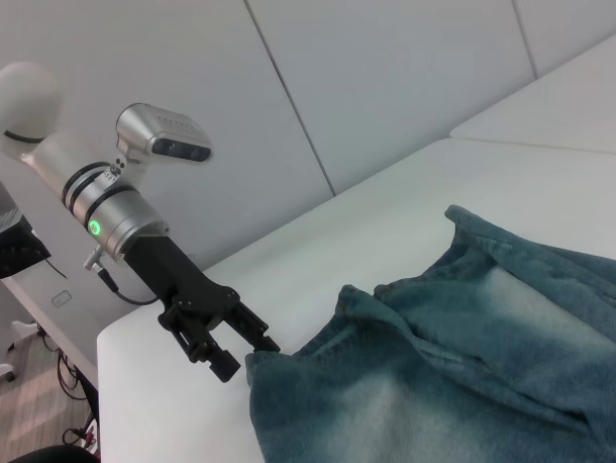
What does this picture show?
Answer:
A robot arm with a black gripper and a mounted camera reaches toward the edge of a piece of denim clothing on a white table.
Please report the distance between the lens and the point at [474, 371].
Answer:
approx. 0.413 metres
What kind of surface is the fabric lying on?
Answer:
A smooth white tabletop
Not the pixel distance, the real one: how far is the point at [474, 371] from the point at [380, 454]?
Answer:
approx. 0.084 metres
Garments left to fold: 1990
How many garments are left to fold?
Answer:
1990 garments
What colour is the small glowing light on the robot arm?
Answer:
The glowing light is green.
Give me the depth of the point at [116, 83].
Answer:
approx. 0.800 metres
